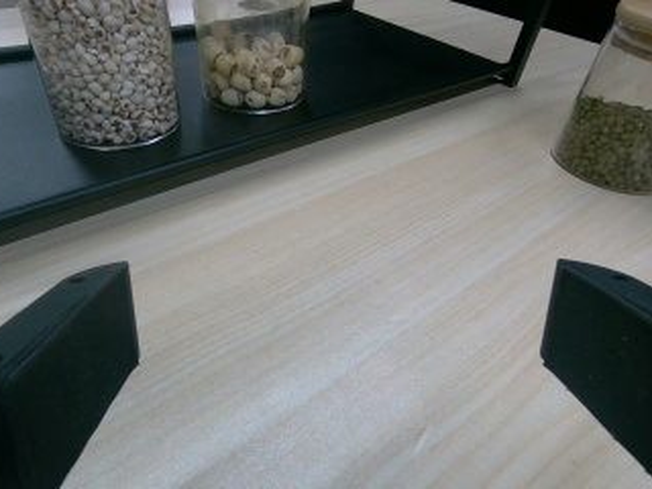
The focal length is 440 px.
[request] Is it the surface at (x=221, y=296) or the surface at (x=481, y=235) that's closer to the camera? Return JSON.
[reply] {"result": "surface at (x=221, y=296)"}
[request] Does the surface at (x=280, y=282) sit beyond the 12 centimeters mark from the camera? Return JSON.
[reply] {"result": true}
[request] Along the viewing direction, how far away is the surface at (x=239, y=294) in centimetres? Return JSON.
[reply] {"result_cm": 15.8}
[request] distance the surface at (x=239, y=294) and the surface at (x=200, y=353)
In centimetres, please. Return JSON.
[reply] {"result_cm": 2.8}
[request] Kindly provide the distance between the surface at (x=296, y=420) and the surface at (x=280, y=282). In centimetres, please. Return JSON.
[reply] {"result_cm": 5.5}
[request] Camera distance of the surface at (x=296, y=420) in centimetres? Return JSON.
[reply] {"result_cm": 12.5}
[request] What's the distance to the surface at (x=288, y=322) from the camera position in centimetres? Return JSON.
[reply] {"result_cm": 15.2}
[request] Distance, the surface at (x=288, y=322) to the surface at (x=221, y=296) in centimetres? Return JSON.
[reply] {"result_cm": 2.6}
